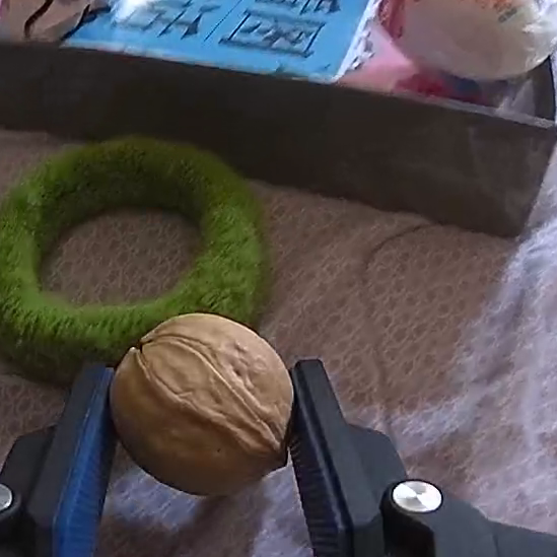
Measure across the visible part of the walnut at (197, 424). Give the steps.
Actual span: about 3.3 cm
Opposite edges: (189, 494), (211, 313)
Span in the image = sqrt((211 - 189)^2 + (494 - 313)^2) = 182 px
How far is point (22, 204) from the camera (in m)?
0.16
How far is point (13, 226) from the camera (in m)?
0.16
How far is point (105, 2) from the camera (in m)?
0.28
